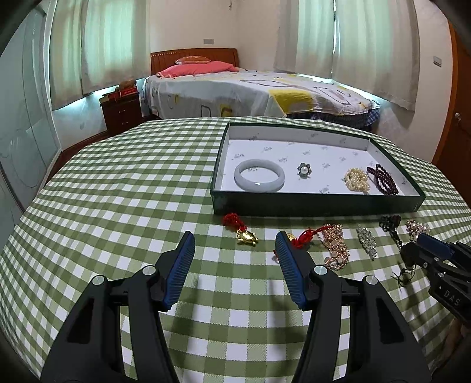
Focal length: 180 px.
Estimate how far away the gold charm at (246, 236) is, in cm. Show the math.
True span ≈ 2.1 cm
Edges: (236, 235), (258, 239)
Span in pixels = √((258 − 236)² + (239 − 235)²) = 22 px
Depth = focal length × true span ÷ span in pixels = 180 × 2.1 ÷ 22 = 17.2 cm
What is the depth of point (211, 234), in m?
0.173
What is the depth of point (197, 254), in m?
0.155
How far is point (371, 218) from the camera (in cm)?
18.1
